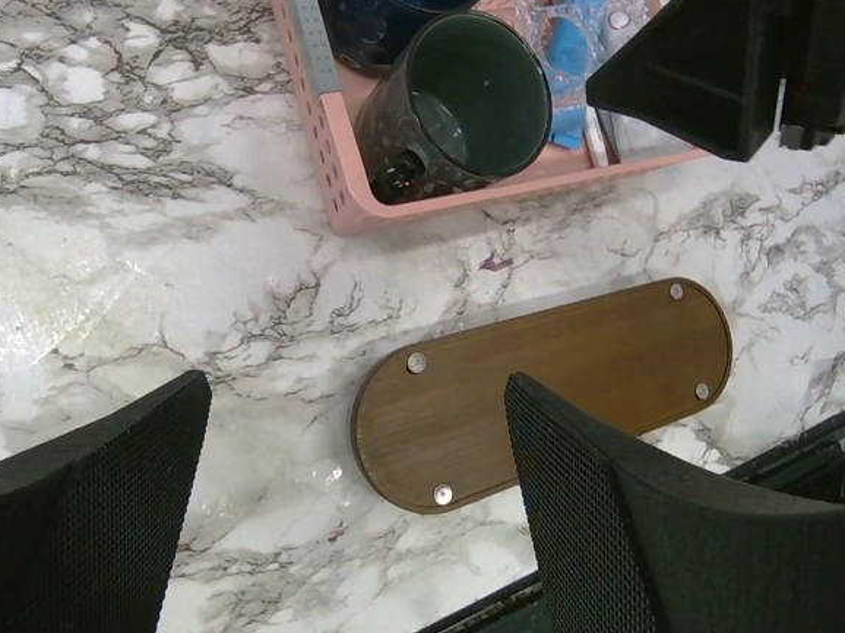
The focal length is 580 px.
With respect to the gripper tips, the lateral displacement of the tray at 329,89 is 18mm left.
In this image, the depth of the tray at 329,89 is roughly 274mm.
